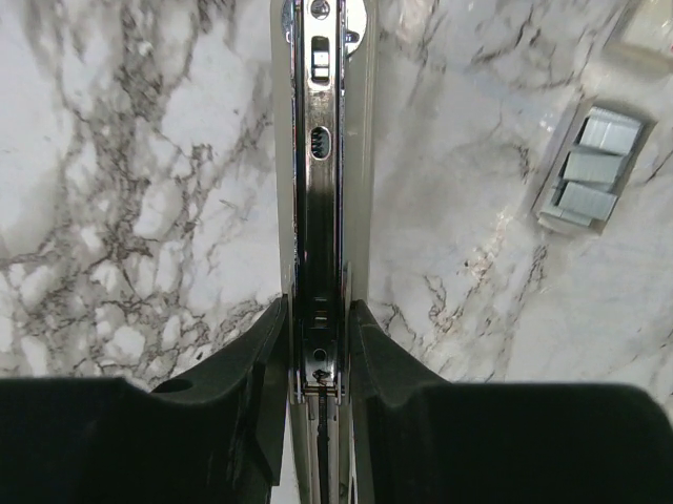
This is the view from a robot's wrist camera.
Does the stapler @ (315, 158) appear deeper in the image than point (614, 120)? No
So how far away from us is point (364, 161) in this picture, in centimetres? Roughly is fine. 14
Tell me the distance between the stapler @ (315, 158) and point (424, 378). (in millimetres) 73
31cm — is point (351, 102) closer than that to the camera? Yes
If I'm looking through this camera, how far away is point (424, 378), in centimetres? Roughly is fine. 8
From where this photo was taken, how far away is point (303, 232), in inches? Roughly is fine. 5
